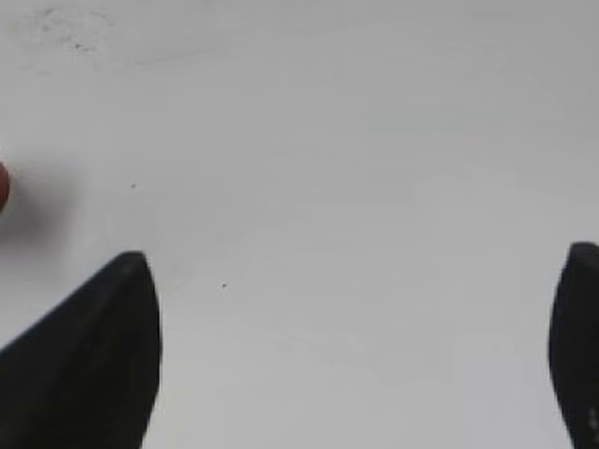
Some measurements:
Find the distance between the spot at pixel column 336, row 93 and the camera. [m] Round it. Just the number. 0.43
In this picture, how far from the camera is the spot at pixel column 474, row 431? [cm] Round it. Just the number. 33
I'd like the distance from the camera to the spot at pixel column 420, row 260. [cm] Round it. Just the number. 37
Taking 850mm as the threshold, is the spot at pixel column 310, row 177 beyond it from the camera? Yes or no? no
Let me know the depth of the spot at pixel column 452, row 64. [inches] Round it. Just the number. 17
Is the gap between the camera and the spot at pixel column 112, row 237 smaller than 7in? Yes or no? no
